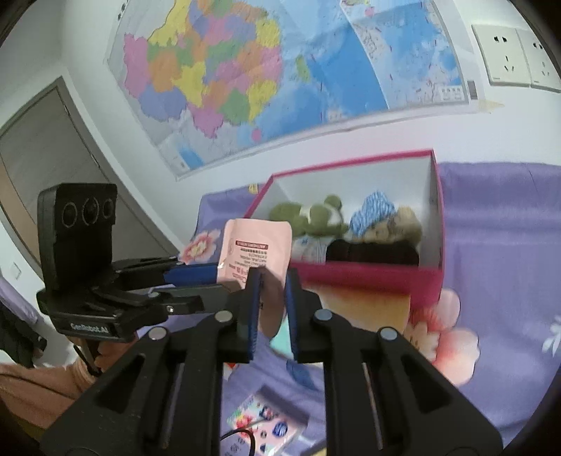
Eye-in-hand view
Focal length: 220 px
The picture puts pixel (x=191, y=294) at a depth of 12.3 cm.
Of pixel (x=225, y=370) and pixel (x=158, y=130), the one sitting further away is pixel (x=158, y=130).
Pixel (x=266, y=186) sits 38.6 cm from the camera.
As the crow flies, pixel (x=322, y=402) to pixel (x=158, y=130) is 82.8 cm.
The depth of pixel (x=322, y=402) is 16.3 cm.
Pixel (x=390, y=147) has a depth from the camera of 30.2 cm.
Going straight from pixel (x=266, y=186) to pixel (x=225, y=370) covers 31.3 cm.
